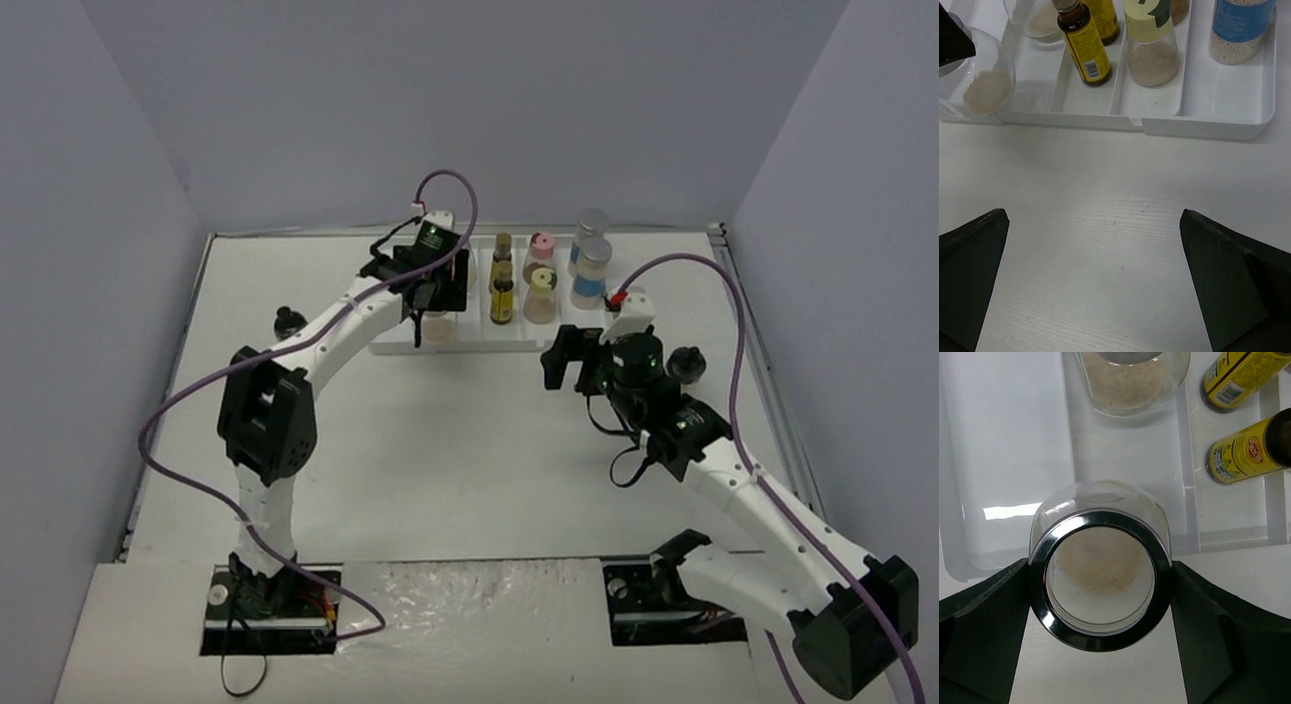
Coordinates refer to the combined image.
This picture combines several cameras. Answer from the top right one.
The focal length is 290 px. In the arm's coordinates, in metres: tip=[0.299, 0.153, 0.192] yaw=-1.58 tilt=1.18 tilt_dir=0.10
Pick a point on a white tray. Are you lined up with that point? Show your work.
White tray: at (1204, 132)
Going straight down, the gripper lands at: (1137, 243)
Gap right in the image ≈ 0.084 m
Gap up in the image ≈ 0.121 m
Image right, in the arm's axes = (cos(yaw), sin(yaw)) = (cos(-1.58), sin(-1.58)) = (-0.009, -1.000)
Image up, in the arm's axes = (-sin(yaw), cos(yaw)) = (1.000, -0.009)
Move = gap right × image right + gap up × image up = 0.084 × (-0.009, -1.000) + 0.121 × (1.000, -0.009) = (0.120, -0.085) m
Goal = tip + move = (0.299, 0.153) + (0.120, -0.085) = (0.419, 0.068) m
Length of the move = √(0.120² + (-0.085)²) = 0.147 m
Lined up (within 0.02 m)? 0.147 ≥ 0.02, so no
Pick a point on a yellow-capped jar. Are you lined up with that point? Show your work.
Yellow-capped jar: at (1149, 44)
Going straight down, the gripper lands at: (1137, 243)
Gap right in the image ≈ 0.032 m
Gap up in the image ≈ 0.202 m
Image right, in the arm's axes = (cos(yaw), sin(yaw)) = (cos(-1.58), sin(-1.58)) = (-0.009, -1.000)
Image up, in the arm's axes = (-sin(yaw), cos(yaw)) = (1.000, -0.009)
Move = gap right × image right + gap up × image up = 0.032 × (-0.009, -1.000) + 0.202 × (1.000, -0.009) = (0.202, -0.034) m
Goal = tip + move = (0.299, 0.153) + (0.202, -0.034) = (0.501, 0.119) m
Length of the move = √(0.202² + (-0.034)²) = 0.205 m
Lined up (within 0.02 m)? 0.205 ≥ 0.02, so no
